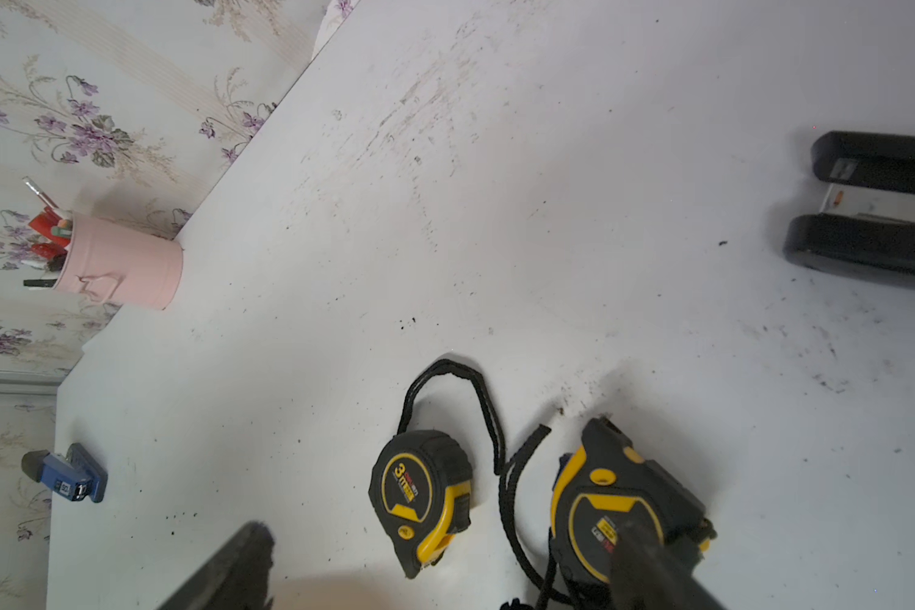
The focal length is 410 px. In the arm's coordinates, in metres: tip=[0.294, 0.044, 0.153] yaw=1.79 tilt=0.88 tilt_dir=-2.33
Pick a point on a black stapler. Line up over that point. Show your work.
Black stapler: at (914, 221)
Going straight down, the gripper lands at: (578, 483)
Error right in the picture ≈ 0.125 m
Error up in the picture ≈ 0.094 m
Picture right, in the arm's axes = (cos(yaw), sin(yaw)) = (cos(1.79), sin(1.79)) = (-0.217, 0.976)
Picture up, in the arm's axes = (-sin(yaw), cos(yaw)) = (-0.976, -0.217)
Move = error right × picture right + error up × picture up = 0.125 × (-0.217, 0.976) + 0.094 × (-0.976, -0.217) = (-0.119, 0.102) m
Target = tip + move = (0.294, 0.044) + (-0.119, 0.102) = (0.175, 0.146) m
Distance to move = √((-0.119)² + 0.102²) = 0.157 m
Lined up to begin with (within 0.02 m)? 0.157 ≥ 0.02, so no
